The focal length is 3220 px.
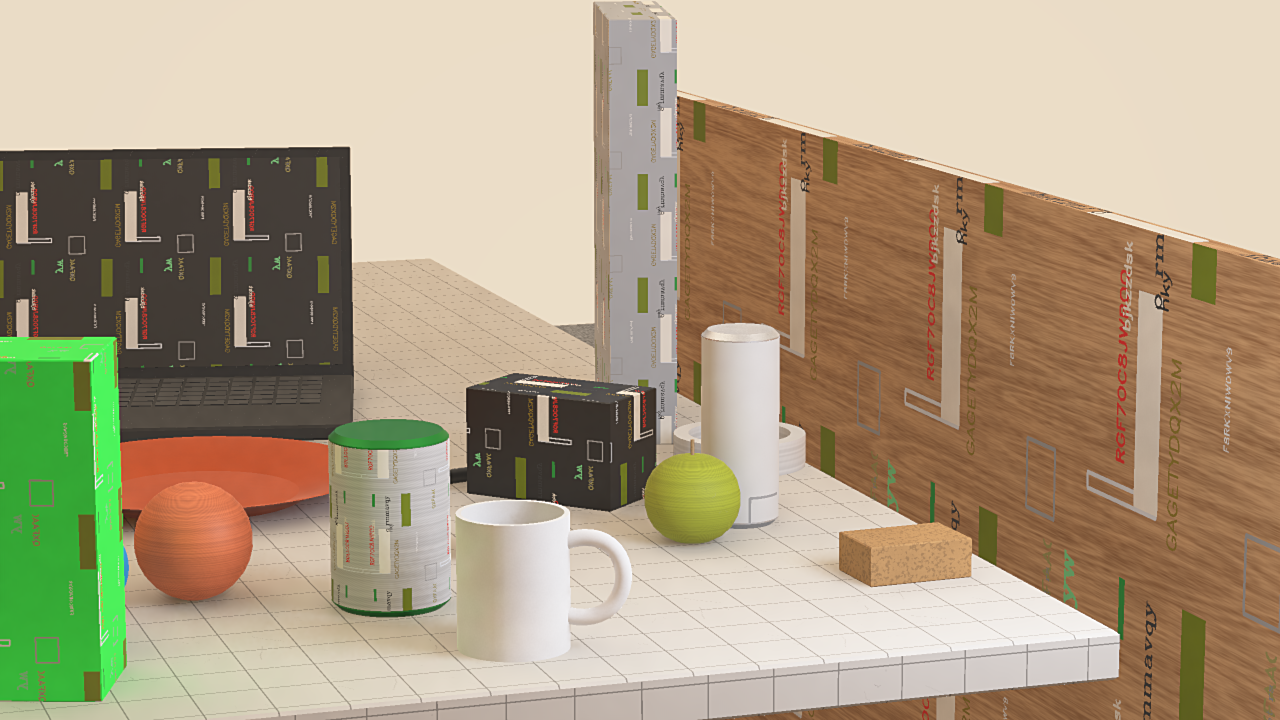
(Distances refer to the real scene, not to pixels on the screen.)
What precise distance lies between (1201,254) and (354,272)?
1203mm

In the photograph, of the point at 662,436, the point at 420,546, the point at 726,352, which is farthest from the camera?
the point at 662,436

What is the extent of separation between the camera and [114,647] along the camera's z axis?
1.817m

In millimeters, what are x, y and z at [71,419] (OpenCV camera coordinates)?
(-310, 32, 1755)

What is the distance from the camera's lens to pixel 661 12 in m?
2.465

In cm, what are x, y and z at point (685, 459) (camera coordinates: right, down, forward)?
(3.0, 6.6, 213.1)

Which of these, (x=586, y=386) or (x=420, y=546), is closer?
(x=420, y=546)

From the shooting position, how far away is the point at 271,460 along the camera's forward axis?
2358 millimetres

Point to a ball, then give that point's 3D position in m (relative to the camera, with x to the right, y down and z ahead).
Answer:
(193, 541), at (-0.272, 0.111, 1.963)

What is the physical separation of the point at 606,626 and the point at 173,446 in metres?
0.556

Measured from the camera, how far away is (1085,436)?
8.245 ft

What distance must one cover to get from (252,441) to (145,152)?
0.396m

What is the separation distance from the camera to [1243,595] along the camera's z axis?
7.511ft

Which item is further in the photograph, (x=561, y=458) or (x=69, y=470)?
(x=561, y=458)

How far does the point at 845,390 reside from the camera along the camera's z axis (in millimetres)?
2980

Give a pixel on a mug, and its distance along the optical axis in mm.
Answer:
(524,580), 1854 mm

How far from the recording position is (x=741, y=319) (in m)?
3.232

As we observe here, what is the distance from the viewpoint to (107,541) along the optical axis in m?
1.796

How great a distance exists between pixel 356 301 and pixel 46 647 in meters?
1.359
